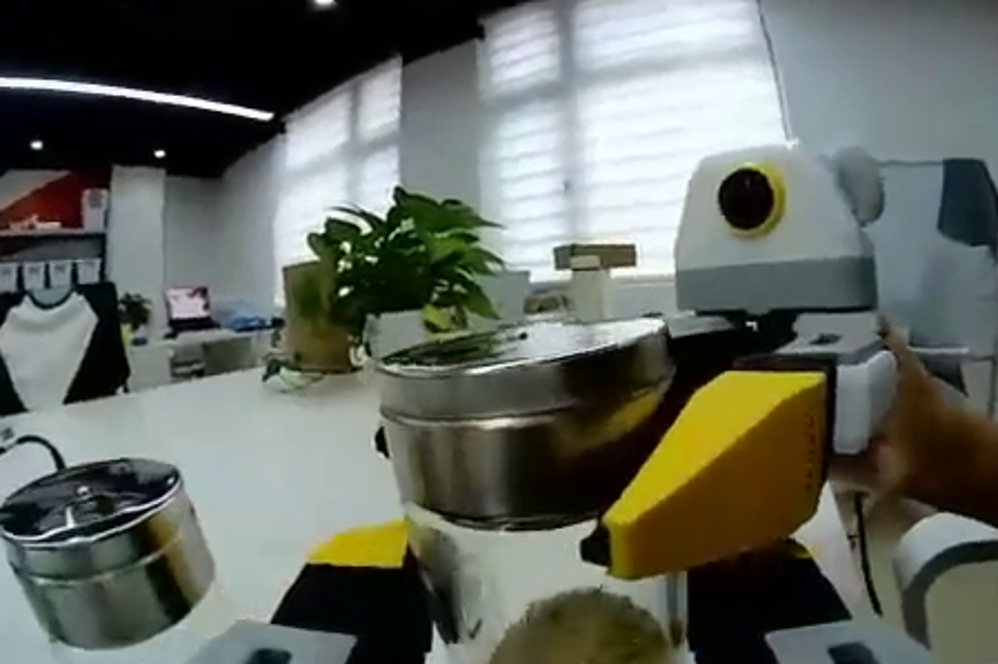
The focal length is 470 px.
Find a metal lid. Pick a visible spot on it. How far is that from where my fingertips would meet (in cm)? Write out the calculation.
Where the fingertips would meet: pixel (552, 498), depth ≈ 12.4 cm
Metal lid: pixel (534, 367), depth ≈ 6.1 cm
Ahead = object depth - fingertip depth = 6.1 - 12.4 = -6.3 cm
Right of the fingertips ≈ -0.1 cm
Down from the fingertips ≈ -4.4 cm
Straight-line distance = sqrt(ahead^2 + right^2 + down^2) = sqrt((-6.3)^2 + (-0.1)^2 + (-4.4)^2) = 7.7 cm
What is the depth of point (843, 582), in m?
0.180
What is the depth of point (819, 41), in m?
1.755
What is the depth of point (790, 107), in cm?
188.6
